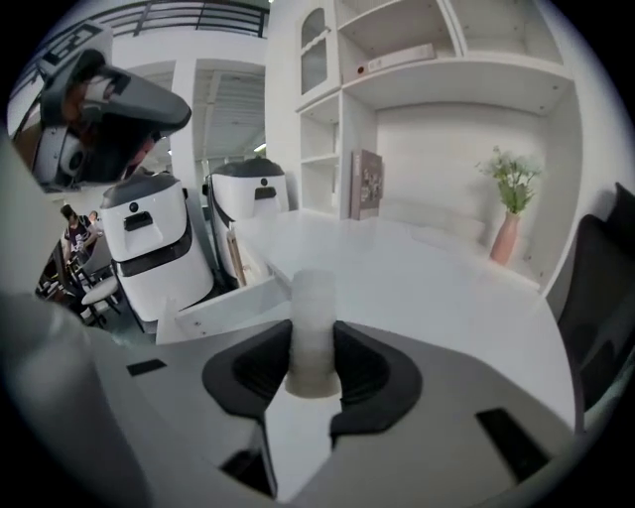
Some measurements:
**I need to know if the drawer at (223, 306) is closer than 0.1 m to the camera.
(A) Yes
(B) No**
B

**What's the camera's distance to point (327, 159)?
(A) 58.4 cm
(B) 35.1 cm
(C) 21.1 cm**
A

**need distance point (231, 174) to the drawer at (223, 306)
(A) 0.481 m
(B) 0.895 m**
B

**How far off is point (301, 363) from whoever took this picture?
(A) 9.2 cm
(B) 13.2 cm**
A

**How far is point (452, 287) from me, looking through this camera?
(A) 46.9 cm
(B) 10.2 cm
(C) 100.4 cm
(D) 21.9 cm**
D

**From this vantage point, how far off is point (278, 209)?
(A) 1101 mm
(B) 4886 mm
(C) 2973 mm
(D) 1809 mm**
A

